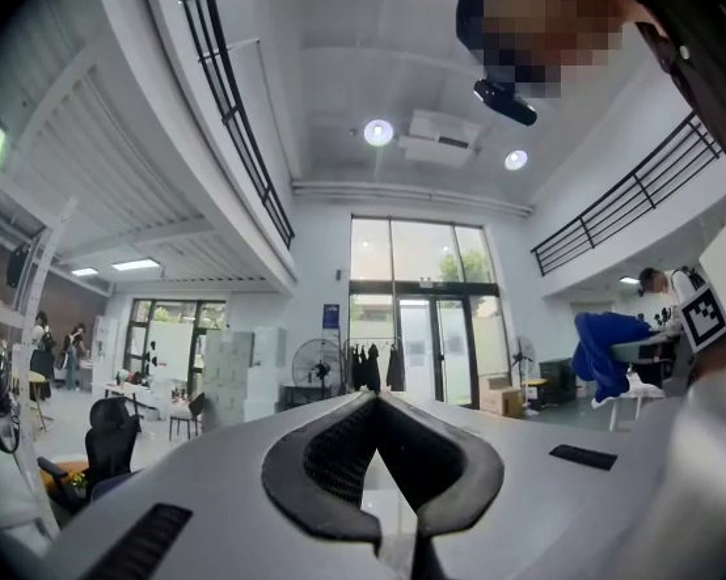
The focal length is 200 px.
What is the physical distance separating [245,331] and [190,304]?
214.2 centimetres

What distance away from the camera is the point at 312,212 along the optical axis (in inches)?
169.29

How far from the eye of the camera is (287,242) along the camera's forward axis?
3802mm

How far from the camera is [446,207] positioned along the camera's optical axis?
4.589 m

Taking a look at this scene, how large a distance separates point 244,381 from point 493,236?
6.094 metres

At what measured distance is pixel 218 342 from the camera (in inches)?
112.11

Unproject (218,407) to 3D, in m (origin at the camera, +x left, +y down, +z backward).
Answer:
(2.304, 1.835, -2.470)

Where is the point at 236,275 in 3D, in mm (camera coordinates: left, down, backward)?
(2383, -281, -3414)

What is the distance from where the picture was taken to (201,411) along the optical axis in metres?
2.358

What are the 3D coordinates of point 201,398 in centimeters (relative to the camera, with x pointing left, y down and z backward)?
(255.5, 167.7, -239.6)

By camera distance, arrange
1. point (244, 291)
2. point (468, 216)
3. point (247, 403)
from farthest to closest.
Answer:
point (468, 216) > point (244, 291) > point (247, 403)

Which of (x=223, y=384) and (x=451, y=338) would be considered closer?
(x=223, y=384)

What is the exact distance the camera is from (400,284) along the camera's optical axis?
4091 mm

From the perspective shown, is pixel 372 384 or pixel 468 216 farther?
pixel 468 216

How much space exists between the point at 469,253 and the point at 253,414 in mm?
5467

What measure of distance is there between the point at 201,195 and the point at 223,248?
1.404m

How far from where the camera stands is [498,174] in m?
4.286

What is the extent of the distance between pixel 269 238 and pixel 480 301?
170.09 inches

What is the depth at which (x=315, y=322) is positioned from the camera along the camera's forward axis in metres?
3.449

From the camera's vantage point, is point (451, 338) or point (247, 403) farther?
point (451, 338)

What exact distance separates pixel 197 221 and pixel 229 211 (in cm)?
69.6

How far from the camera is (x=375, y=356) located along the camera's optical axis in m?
3.198

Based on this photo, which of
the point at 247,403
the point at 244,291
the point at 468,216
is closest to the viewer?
the point at 247,403
